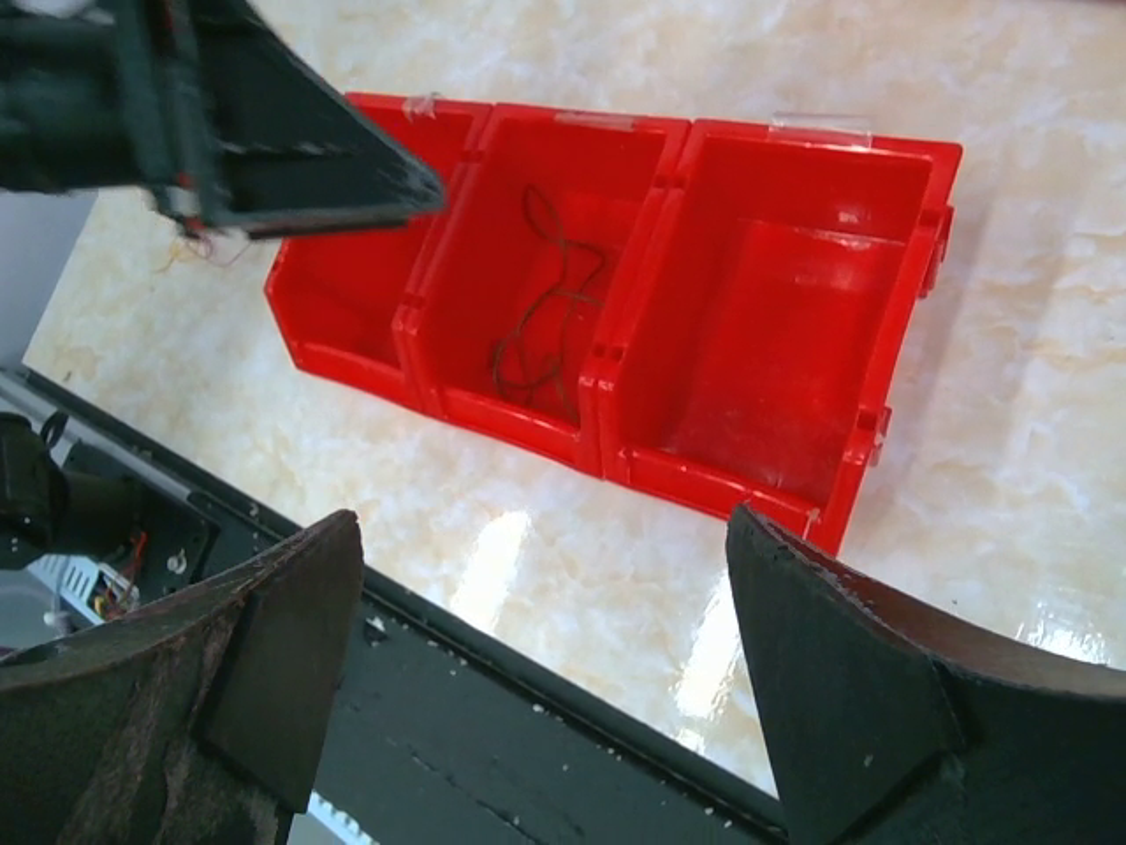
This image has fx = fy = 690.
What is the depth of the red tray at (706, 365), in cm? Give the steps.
Physical size ≈ 17.8 cm
Opposite edges: (545, 454), (654, 119)
Size in pixels = √((654 - 545)² + (454 - 119)²) = 352 px
Distance from the camera = focal length · physical size / size in pixels = 690 · 17.8 / 352 = 34.9 cm
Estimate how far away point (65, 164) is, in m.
0.238
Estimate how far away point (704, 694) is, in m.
0.348
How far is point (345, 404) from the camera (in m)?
0.487
